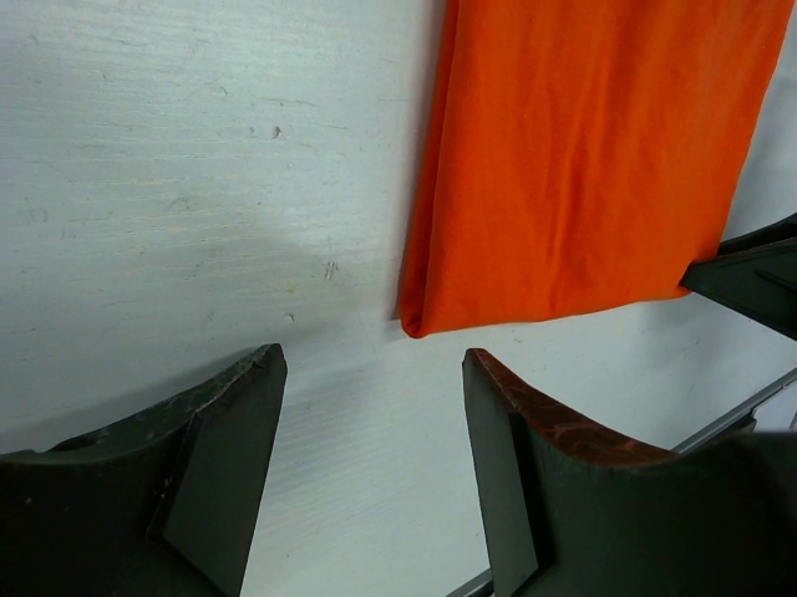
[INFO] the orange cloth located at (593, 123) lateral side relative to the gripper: right
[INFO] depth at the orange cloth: 8 in
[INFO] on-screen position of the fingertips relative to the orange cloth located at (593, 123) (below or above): below
